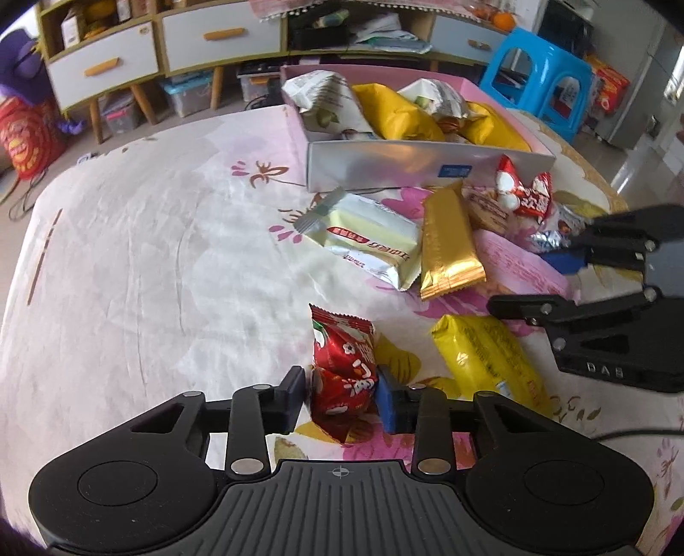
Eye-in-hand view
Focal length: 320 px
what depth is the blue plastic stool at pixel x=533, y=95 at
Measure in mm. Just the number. 793
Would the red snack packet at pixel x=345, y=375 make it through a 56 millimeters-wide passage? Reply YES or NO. YES
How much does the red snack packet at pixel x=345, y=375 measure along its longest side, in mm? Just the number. 59
